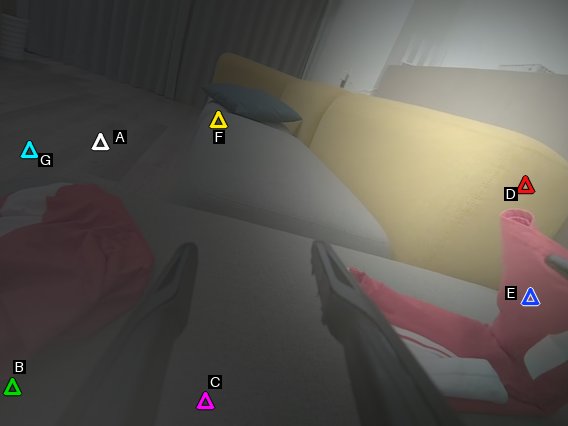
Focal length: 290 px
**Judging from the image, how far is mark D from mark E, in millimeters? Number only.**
501

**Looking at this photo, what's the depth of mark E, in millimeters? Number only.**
286

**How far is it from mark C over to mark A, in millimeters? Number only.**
1661

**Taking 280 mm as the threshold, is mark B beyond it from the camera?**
No.

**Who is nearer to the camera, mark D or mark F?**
mark D

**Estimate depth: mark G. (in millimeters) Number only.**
1106

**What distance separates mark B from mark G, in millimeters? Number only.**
1376

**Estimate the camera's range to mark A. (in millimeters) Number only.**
1464

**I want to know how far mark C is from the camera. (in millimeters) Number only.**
190

